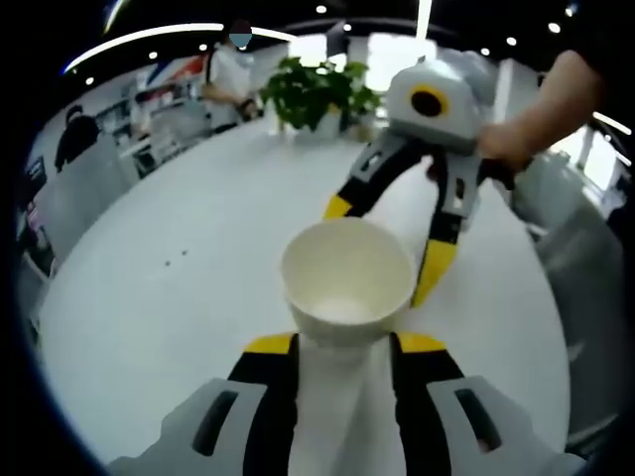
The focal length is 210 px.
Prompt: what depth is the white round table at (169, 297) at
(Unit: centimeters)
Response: I'd estimate 20.3 cm.

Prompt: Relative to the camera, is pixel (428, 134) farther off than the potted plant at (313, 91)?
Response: no

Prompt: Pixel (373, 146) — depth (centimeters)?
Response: That's 17.3 cm.

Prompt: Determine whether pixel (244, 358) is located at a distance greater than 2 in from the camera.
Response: yes

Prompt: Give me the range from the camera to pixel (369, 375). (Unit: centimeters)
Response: Approximately 16.4 cm.

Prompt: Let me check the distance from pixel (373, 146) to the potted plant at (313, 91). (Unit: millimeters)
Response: ~448 mm

